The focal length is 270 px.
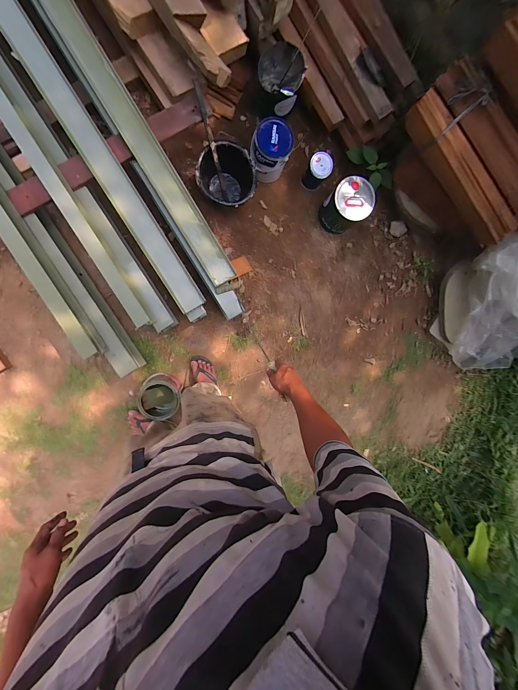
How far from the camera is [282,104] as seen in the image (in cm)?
116.9

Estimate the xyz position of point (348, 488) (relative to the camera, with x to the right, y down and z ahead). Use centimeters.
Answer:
(8.8, 14.2, 26.7)

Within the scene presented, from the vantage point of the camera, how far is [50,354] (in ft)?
3.946

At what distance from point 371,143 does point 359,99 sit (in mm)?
172

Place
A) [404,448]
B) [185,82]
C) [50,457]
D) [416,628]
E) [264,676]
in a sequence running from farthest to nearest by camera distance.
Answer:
[404,448] → [50,457] → [185,82] → [416,628] → [264,676]

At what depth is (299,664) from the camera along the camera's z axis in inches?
4.99

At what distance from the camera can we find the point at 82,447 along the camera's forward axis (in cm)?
125.1

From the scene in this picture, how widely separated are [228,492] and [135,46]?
5.062 feet

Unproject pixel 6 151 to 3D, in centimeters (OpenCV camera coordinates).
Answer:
(-101.9, -78.4, 109.1)

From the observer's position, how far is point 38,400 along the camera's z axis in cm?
120.6

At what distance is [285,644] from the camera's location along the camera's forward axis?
0.433 feet

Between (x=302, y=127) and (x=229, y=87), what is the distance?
0.369 m

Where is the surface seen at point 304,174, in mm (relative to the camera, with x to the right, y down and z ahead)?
(220, -833, 1317)

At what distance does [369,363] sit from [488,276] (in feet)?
2.129

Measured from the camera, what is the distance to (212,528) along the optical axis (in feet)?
0.842

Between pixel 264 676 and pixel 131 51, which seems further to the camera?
pixel 131 51

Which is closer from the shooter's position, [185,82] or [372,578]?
[372,578]

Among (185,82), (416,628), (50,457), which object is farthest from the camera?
(50,457)

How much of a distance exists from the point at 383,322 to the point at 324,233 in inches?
22.45

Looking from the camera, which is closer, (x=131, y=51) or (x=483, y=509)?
(x=131, y=51)

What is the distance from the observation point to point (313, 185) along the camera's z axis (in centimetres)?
132.7

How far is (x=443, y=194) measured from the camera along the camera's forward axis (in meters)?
1.185

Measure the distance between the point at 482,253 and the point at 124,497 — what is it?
158.2 cm
